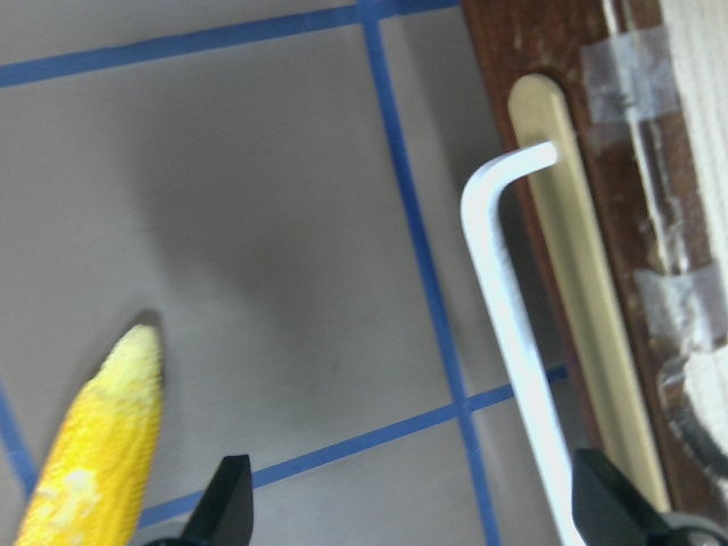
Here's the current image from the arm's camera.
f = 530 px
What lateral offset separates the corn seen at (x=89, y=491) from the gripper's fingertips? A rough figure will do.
left: 14 cm

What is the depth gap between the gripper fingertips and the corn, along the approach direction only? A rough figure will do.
8 cm

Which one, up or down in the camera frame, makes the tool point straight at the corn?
down

